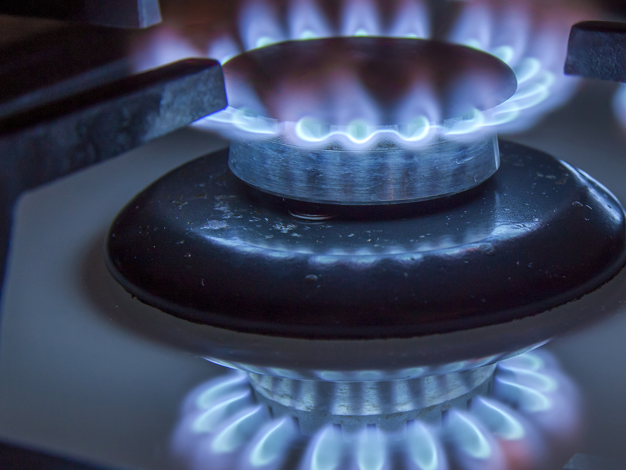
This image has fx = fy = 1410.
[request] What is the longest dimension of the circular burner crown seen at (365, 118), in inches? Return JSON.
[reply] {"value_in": 2.4}
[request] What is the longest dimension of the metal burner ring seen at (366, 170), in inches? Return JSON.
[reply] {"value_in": 2.2}
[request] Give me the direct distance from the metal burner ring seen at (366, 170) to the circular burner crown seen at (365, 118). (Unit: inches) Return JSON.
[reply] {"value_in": 0.6}
